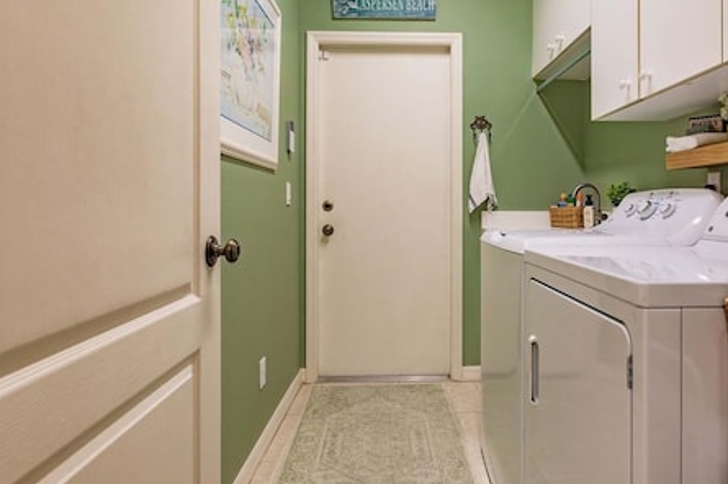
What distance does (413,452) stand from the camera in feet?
6.65

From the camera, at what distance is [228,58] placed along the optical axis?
157 cm

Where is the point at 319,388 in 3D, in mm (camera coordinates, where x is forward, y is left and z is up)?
(2806, 237, -833)

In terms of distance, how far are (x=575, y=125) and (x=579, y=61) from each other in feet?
1.85

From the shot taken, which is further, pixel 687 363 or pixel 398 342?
pixel 398 342

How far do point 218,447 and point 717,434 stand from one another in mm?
961

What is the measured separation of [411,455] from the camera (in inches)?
78.8

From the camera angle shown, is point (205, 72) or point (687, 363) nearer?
point (687, 363)

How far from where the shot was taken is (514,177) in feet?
8.87

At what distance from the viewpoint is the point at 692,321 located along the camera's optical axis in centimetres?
70

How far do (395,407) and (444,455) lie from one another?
52cm

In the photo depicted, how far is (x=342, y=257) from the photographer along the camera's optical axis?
2.89m

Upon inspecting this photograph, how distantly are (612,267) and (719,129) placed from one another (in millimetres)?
970

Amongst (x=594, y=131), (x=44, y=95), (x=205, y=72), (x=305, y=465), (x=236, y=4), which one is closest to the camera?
(x=44, y=95)

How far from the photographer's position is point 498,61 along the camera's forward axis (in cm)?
267

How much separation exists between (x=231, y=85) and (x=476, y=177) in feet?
5.03

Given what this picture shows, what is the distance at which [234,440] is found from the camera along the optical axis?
175 centimetres

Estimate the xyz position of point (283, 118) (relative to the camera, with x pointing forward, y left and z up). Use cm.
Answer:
(242, 41, 65)

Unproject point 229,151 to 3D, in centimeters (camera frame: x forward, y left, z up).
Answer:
(161, 44, 31)

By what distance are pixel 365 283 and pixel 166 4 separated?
7.32 feet

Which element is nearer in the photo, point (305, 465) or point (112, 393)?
point (112, 393)

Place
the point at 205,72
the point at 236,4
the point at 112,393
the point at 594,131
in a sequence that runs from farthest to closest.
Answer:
1. the point at 594,131
2. the point at 236,4
3. the point at 205,72
4. the point at 112,393

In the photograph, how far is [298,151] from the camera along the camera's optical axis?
2.76 meters
